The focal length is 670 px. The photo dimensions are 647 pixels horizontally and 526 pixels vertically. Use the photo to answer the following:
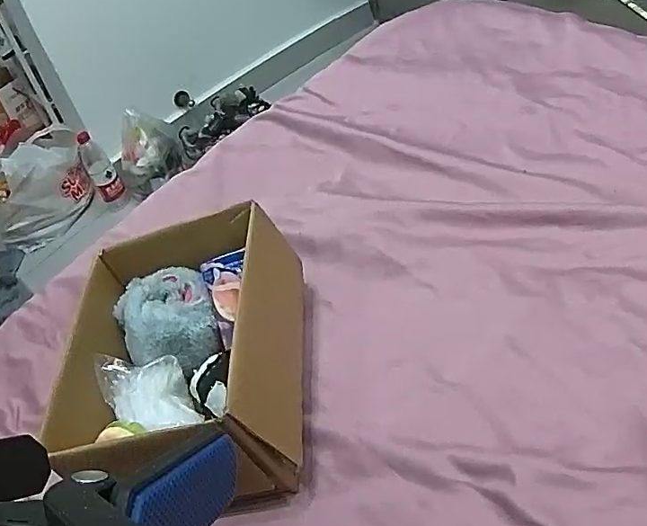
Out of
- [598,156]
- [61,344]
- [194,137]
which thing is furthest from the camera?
[194,137]

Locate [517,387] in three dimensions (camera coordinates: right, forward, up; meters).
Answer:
(0.119, 0.401, -0.078)

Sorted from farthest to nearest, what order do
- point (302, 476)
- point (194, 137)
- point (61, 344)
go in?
point (194, 137) > point (61, 344) > point (302, 476)

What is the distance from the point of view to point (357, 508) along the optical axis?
383mm

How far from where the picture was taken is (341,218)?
0.575 meters

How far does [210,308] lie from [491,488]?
0.241 meters

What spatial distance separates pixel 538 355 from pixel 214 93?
141.2cm

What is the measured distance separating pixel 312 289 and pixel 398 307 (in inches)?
3.19

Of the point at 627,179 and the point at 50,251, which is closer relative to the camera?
the point at 627,179

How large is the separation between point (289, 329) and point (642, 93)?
1.325 ft

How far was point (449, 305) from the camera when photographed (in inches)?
18.51

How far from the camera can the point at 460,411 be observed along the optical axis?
1.320ft

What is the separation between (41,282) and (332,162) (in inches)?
41.46

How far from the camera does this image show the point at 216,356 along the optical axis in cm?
46.2

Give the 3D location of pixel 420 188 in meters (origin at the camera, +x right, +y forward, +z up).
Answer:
(0.083, 0.577, 0.065)

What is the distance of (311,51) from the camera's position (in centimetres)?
180.2

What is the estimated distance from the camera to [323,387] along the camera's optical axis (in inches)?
17.98

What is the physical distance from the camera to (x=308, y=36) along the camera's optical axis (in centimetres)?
177.8

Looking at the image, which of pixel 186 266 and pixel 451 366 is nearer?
pixel 451 366

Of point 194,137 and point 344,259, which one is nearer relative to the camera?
point 344,259

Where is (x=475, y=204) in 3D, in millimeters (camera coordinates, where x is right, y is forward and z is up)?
(122, 529, 47)

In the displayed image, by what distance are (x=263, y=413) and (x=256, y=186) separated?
0.327m

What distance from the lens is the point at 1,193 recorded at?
1.446 m
